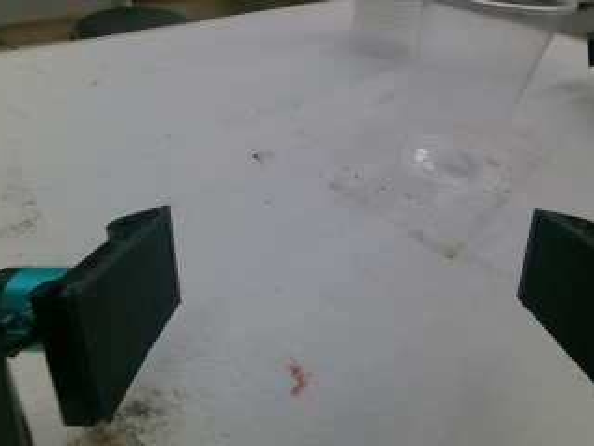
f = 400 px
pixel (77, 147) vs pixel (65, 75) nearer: pixel (77, 147)
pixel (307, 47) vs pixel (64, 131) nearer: pixel (64, 131)
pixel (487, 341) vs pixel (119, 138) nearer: pixel (487, 341)
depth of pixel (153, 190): 8 inches
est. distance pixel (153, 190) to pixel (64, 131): 3 inches
